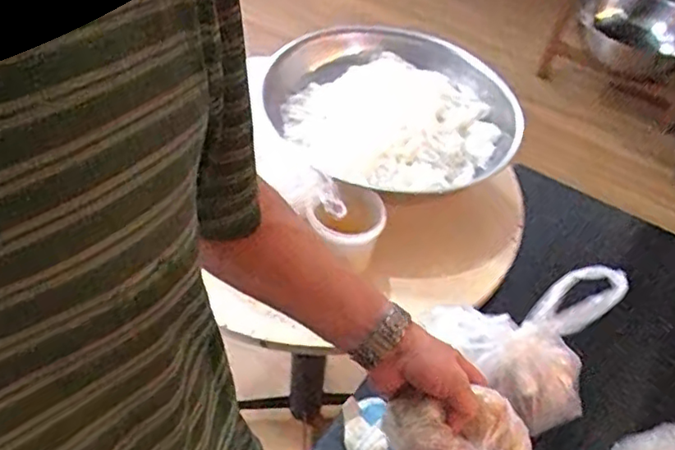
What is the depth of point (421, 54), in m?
0.851
